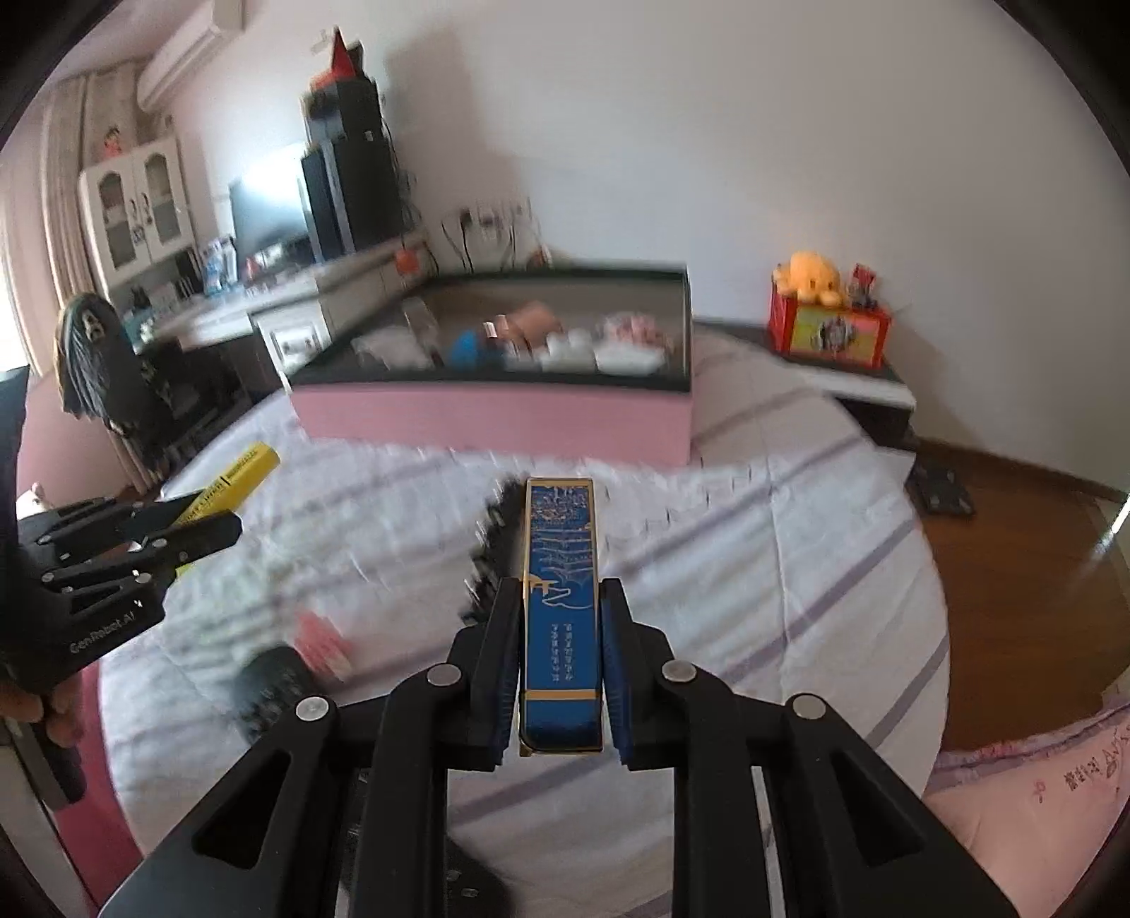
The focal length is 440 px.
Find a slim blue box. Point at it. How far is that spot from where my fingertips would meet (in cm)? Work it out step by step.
Where the fingertips would meet: at (560, 603), depth: about 12.9 cm
Slim blue box: at (563, 626), depth: about 9.8 cm
Forward = object depth - fingertip depth = 9.8 - 12.9 = -3.1 cm
Right of the fingertips: about 0.0 cm
Down from the fingertips: about -0.3 cm
Distance = sqrt(forward^2 + right^2 + down^2) = sqrt((-3.1)^2 + 0.0^2 + (-0.3)^2) = 3.1 cm
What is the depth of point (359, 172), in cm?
91.3
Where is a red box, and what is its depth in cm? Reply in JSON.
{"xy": [802, 330], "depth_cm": 95.8}
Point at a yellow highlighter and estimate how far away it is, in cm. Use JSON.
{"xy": [256, 463], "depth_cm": 18.2}
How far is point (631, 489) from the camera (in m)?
0.228
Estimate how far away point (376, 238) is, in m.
1.070
